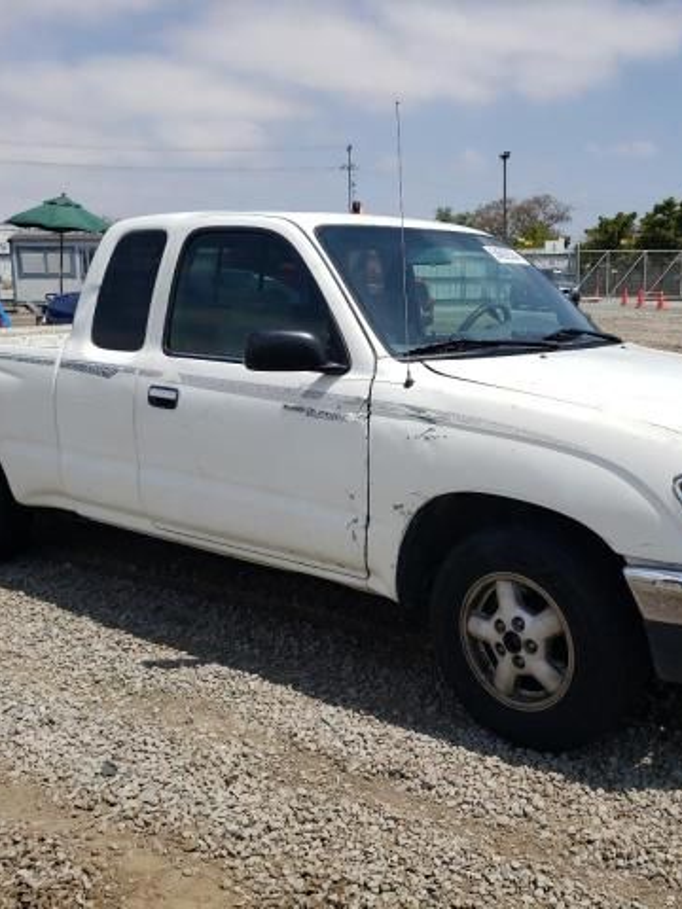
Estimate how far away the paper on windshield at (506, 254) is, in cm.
475.4
